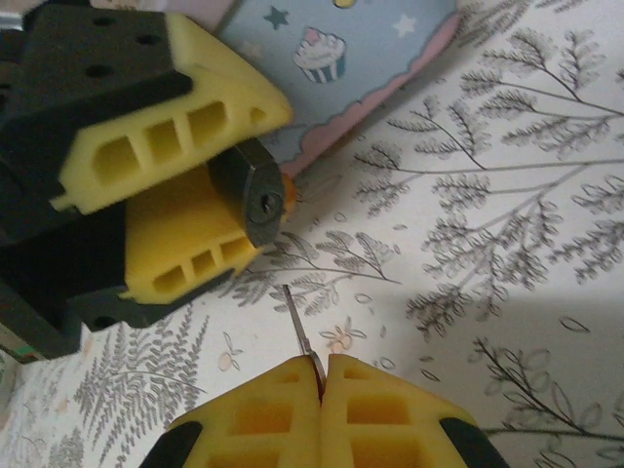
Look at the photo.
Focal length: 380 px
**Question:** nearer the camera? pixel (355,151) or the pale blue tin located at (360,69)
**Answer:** the pale blue tin located at (360,69)

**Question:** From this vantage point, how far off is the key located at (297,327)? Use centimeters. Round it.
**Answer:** 14 cm or so.

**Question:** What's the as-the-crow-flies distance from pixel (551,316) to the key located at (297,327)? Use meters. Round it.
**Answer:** Straight line: 0.08 m.

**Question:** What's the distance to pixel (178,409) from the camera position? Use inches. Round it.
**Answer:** It's roughly 7 in from the lens.

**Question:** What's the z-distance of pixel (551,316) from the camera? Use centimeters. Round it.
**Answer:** It's about 9 cm away.

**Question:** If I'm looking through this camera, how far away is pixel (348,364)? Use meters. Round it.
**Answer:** 0.08 m from the camera.

